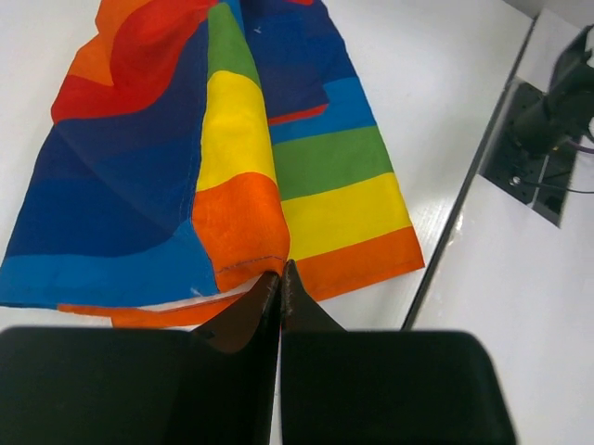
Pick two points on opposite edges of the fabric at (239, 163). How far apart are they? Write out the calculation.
Physical size ~ 37.8 cm
Opposite edges: (36, 163), (391, 163)
Size in the image = 391 - 36 = 355 px
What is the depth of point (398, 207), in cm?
42.1
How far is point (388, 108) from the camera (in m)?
0.482
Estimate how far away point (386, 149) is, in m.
0.445
